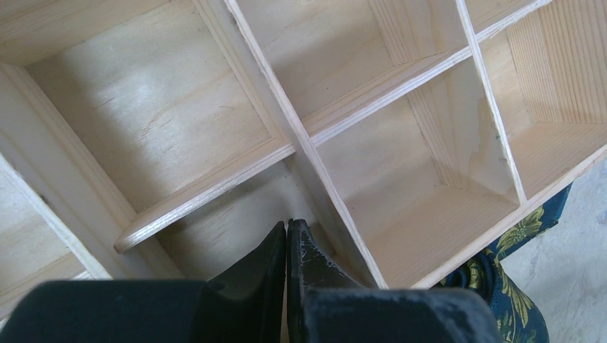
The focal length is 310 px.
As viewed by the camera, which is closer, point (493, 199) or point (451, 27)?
point (451, 27)

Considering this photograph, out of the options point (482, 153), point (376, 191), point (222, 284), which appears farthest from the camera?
point (376, 191)

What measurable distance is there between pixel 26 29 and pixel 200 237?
0.351 feet

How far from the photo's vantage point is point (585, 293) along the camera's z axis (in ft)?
0.80

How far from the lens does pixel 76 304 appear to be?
1.28 inches

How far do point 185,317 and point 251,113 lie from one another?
4.85 inches

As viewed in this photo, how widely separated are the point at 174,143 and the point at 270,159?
0.05 m

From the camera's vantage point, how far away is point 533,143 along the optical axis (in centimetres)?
17.8

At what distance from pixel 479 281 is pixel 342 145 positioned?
0.343 feet

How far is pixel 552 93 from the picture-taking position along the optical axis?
183mm

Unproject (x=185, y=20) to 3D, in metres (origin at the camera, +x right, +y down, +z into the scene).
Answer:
(-0.054, -0.068, 0.133)

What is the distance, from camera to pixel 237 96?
0.14 metres

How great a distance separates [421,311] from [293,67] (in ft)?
0.45

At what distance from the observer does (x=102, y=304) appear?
0.107 feet

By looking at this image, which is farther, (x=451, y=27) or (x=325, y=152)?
(x=325, y=152)

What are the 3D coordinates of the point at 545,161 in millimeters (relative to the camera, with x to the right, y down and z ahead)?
(125, -7, 161)

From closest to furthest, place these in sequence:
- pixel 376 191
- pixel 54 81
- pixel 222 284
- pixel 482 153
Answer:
1. pixel 222 284
2. pixel 54 81
3. pixel 482 153
4. pixel 376 191

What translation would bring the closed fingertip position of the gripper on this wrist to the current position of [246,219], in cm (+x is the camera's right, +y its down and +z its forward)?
(-2.3, -0.2, 0.8)

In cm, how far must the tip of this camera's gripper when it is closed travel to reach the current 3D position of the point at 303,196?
2.0

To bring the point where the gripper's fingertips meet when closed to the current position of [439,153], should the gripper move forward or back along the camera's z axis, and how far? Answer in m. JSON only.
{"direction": "forward", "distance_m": 0.025}

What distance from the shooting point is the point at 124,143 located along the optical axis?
135 millimetres

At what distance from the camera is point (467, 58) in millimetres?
130

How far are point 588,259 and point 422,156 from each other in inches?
7.15

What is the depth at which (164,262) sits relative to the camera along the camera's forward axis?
0.14 m

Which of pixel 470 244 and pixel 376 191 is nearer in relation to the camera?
pixel 470 244

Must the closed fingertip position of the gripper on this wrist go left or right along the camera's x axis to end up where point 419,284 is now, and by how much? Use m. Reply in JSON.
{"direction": "right", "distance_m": 0.055}

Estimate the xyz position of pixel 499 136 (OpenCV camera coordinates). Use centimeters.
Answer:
(8.5, -1.7, 13.6)
